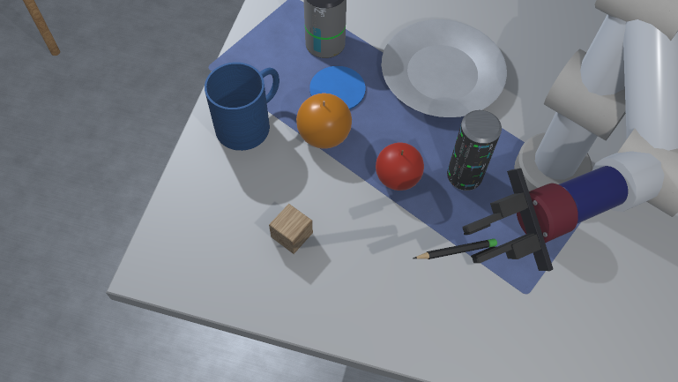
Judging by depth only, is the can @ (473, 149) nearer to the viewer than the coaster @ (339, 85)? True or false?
true
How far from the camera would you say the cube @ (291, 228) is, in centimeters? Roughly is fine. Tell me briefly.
92 cm from the camera.
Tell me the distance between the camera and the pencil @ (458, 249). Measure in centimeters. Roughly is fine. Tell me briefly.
Approximately 66 cm.
